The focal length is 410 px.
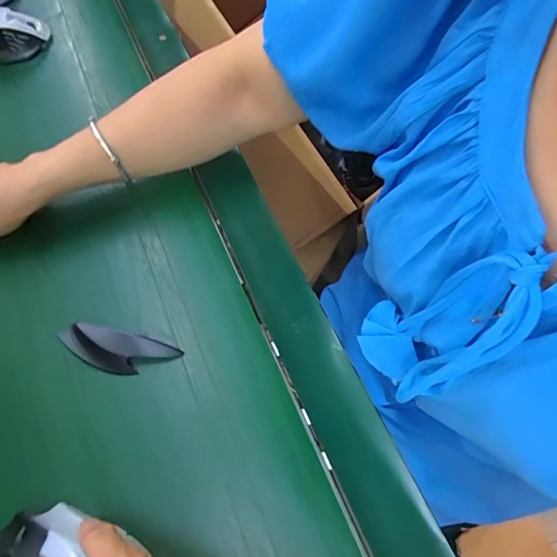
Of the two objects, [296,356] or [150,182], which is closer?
[296,356]

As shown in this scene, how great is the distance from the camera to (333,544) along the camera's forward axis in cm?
28.2

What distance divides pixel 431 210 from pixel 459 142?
0.037m

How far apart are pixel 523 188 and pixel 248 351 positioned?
9.75 inches

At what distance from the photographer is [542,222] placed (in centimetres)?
16.7

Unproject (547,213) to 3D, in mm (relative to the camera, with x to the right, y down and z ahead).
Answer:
(109, -26, 167)

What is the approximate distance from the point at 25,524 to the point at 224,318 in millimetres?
201

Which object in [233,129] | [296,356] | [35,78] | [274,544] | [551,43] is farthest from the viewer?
[35,78]

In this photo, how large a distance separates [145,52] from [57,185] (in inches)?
10.49

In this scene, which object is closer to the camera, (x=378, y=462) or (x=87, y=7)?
(x=378, y=462)

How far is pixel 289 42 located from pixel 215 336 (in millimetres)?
230

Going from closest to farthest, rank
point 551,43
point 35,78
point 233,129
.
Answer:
point 551,43, point 233,129, point 35,78

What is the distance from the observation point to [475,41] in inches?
7.37

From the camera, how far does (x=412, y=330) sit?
25.5 centimetres

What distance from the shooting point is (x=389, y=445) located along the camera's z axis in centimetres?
29.9

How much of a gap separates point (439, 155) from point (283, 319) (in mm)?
180

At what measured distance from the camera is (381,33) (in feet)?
0.721

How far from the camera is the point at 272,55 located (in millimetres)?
292

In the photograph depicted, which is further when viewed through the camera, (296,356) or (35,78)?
(35,78)

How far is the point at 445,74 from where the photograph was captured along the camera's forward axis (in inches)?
7.86

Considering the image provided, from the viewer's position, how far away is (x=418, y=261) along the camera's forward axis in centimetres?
23.6

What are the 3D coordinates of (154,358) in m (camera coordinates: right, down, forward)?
(-0.100, 0.065, 0.325)

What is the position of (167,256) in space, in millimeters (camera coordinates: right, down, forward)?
(-102, -19, 372)
